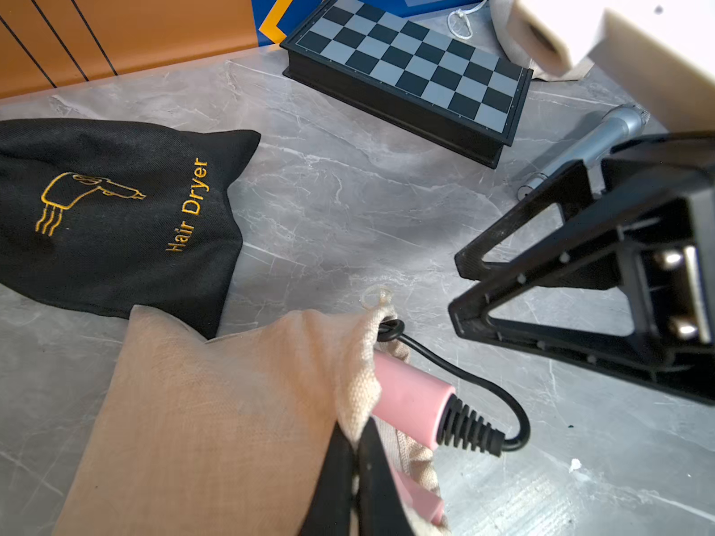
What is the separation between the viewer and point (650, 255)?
8.8 cm

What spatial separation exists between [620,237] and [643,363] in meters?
0.042

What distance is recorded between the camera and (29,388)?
0.240 m

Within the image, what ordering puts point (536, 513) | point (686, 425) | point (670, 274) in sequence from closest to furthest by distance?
point (670, 274), point (536, 513), point (686, 425)

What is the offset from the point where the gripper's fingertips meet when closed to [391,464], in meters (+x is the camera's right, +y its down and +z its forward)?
(0.009, -0.004, -0.021)

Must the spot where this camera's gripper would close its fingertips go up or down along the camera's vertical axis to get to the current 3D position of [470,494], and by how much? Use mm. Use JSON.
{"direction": "down", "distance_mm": 121}

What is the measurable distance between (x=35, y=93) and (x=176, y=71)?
162 mm

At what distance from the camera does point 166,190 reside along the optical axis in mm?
243

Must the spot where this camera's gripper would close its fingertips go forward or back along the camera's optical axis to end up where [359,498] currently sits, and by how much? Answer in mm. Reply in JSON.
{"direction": "back", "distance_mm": 30}

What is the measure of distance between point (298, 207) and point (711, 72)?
29.9 centimetres

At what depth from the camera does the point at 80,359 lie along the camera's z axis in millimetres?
251

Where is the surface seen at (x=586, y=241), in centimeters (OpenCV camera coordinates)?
(7.3, -0.8, 9.6)

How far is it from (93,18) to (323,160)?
0.321 metres

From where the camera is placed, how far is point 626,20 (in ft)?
0.308

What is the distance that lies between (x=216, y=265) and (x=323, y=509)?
0.254 metres

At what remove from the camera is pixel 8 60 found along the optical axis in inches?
13.85

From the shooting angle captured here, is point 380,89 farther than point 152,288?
Yes

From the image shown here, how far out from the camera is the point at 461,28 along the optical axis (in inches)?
20.24

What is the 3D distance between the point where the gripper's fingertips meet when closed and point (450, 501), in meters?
0.204

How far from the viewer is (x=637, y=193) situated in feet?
0.291

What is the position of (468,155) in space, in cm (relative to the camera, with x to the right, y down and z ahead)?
(14.3, -13.8, 38.9)

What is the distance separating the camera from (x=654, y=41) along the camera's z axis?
9.3 cm

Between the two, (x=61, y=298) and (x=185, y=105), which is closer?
(x=61, y=298)

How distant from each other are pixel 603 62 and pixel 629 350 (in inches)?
3.87

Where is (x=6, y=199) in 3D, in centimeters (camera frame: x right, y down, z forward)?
(-24.9, -4.6, 21.0)

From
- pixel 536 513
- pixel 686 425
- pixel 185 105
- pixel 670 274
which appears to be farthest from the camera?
pixel 185 105
